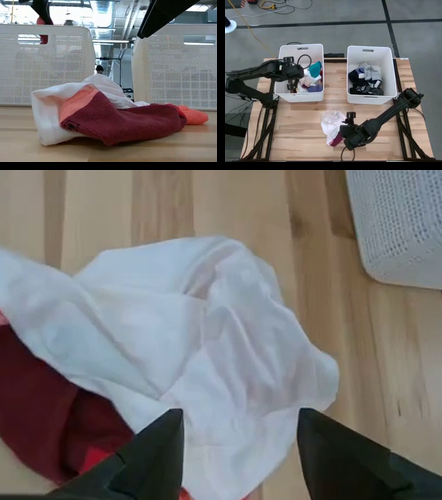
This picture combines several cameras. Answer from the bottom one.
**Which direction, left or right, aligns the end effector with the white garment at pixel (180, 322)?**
left

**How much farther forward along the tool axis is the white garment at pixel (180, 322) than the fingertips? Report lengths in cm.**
12.4

